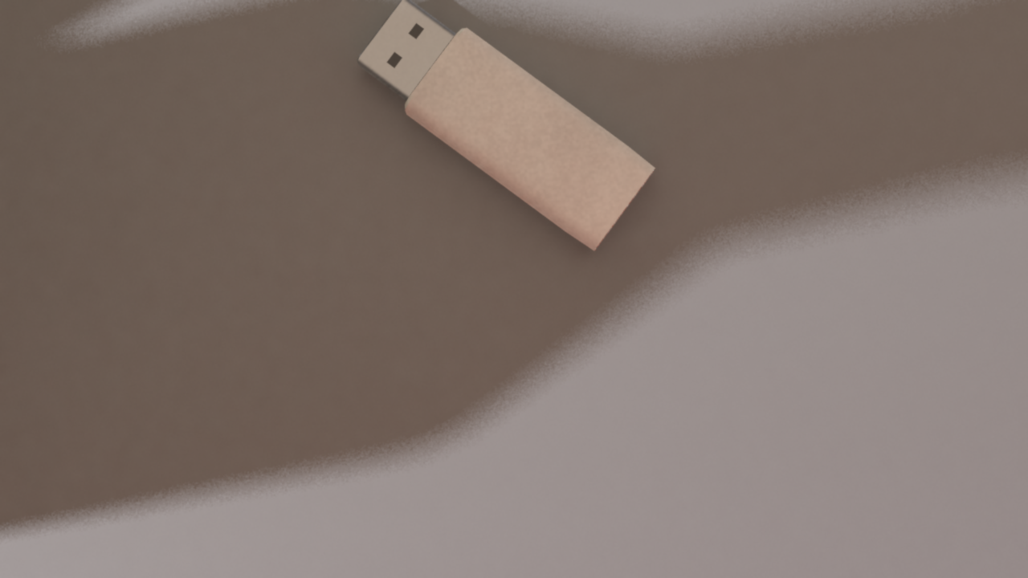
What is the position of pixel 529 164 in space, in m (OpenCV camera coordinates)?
(0.003, -0.021, 0.343)

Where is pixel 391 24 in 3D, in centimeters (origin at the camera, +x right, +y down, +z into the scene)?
(-2.1, -4.6, 34.5)

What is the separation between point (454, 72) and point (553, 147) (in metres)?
0.022

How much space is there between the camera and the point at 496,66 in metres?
0.344

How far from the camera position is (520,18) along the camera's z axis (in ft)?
1.161

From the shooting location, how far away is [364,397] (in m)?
0.350

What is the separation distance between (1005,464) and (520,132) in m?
0.103

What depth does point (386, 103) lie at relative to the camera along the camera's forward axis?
35.3cm

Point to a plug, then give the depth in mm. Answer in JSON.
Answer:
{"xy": [507, 122], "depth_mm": 343}

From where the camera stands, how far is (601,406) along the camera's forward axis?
34.9 centimetres

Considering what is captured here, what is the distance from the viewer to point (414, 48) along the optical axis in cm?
34.5

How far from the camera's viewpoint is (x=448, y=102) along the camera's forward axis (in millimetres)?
343

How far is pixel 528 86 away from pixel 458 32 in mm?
15

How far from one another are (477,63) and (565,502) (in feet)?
0.256

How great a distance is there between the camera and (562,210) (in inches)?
13.47
